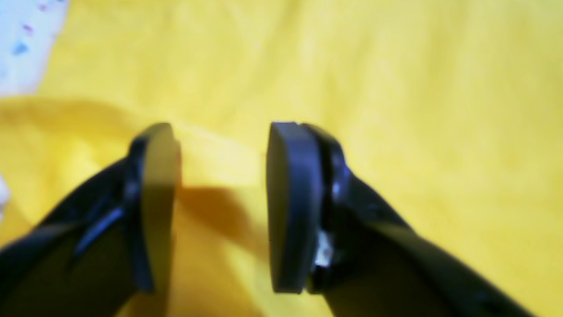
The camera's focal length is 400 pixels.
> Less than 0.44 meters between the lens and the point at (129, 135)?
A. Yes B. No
A
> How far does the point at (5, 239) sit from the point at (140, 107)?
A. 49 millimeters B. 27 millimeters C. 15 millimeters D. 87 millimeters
D
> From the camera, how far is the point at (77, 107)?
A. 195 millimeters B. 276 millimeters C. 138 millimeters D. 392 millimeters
A
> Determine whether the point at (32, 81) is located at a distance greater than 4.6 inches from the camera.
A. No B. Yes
B
